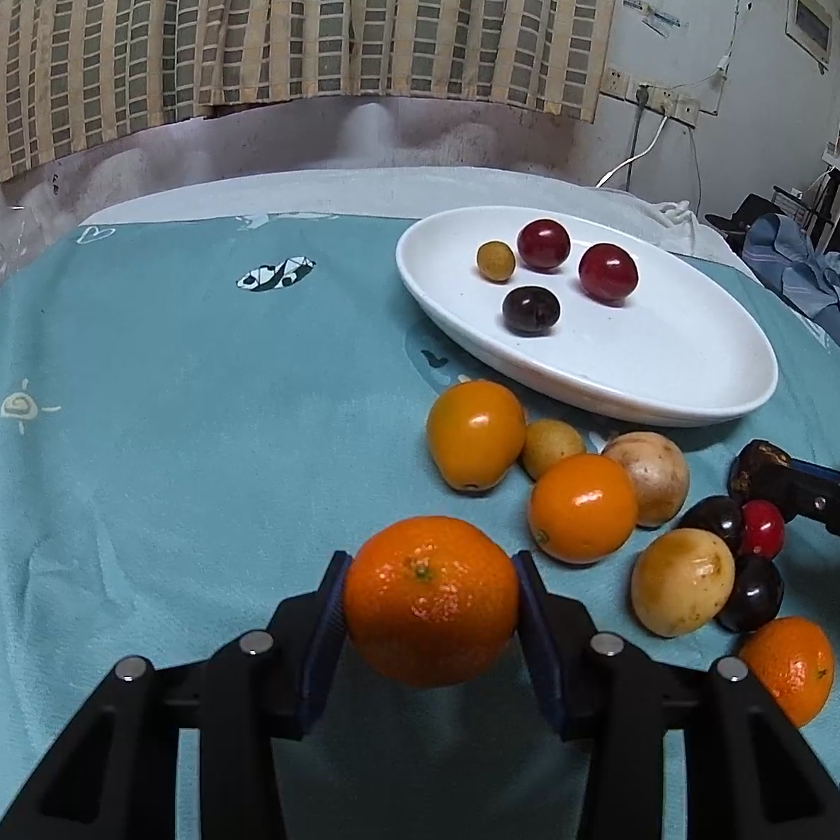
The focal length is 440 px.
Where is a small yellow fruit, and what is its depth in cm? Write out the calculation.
Pixel: (549, 439)
Endpoints: (521, 459), (574, 428)
Size in pixels = √((574 - 521)² + (459 - 428)²) = 61 px
Real size ≈ 2.4 cm
Distance = focal length · real size / size in pixels = 440 · 2.4 / 61 = 17.3 cm
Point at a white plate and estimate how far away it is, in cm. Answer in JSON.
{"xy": [683, 356], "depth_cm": 24.3}
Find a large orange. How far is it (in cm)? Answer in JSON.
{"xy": [431, 589], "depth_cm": 9.2}
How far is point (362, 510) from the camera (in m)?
0.155
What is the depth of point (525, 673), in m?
0.120
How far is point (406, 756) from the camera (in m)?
0.101
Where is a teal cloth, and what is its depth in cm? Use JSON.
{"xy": [156, 445], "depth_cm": 16.3}
